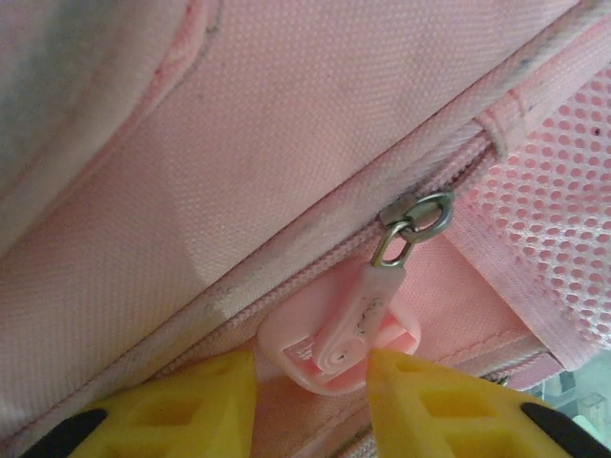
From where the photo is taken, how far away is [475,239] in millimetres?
87

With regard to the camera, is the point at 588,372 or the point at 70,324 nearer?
the point at 70,324

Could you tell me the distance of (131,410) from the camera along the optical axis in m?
0.062

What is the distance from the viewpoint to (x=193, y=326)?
0.070 meters

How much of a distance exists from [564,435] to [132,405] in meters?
0.069

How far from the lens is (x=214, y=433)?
0.056 m

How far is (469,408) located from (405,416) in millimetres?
14

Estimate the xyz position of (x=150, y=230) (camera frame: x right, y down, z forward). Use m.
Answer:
(-0.025, 0.000, 0.060)

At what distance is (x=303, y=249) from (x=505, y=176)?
50 millimetres

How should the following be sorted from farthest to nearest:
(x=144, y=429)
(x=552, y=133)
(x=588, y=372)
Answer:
(x=588, y=372) → (x=552, y=133) → (x=144, y=429)

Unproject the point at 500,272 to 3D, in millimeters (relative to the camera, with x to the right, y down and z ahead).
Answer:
(47, 11, 89)

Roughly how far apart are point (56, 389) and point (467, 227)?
0.293 ft

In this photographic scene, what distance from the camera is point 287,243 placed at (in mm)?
68

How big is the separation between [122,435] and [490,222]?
8.3cm

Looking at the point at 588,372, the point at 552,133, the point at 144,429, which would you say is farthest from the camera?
the point at 588,372

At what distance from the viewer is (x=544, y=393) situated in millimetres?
144

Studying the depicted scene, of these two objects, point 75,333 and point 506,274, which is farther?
point 506,274

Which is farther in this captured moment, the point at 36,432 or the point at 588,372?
the point at 588,372

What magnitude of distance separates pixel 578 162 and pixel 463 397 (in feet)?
0.191

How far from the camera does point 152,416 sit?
6.4 centimetres

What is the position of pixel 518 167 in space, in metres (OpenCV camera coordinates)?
(0.048, -0.014, 0.083)

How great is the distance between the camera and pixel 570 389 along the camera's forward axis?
0.488 ft

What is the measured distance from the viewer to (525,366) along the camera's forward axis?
101 mm
